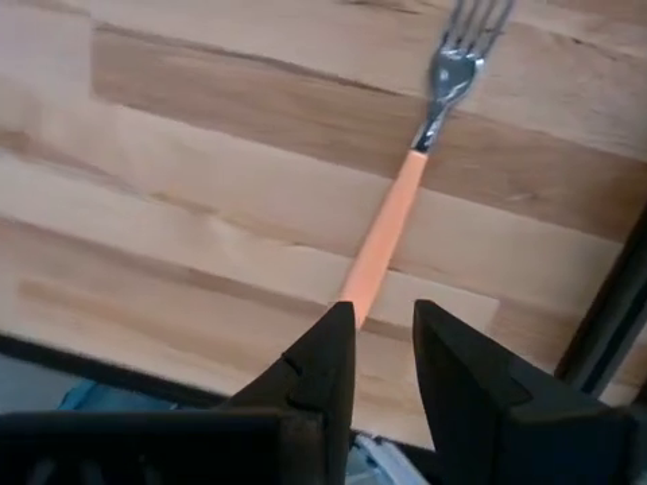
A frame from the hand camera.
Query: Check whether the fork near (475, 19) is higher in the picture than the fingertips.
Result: Yes.
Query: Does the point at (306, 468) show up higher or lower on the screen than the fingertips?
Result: The point at (306, 468) is lower in the picture.
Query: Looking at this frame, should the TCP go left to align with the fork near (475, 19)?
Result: no
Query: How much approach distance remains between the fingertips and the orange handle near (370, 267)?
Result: Looks like 14.8 cm.
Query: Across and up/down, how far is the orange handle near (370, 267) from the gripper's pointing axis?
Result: Go 0.3 cm to the right and 5.1 cm down.
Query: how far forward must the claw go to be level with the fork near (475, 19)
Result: About 13.6 cm.
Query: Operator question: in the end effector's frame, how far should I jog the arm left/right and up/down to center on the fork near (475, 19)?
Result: To center the fork near (475, 19) on the tool axis, the gripper moves 5.0 cm to the right and 8.3 cm up.
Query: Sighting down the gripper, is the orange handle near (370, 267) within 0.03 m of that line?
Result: no
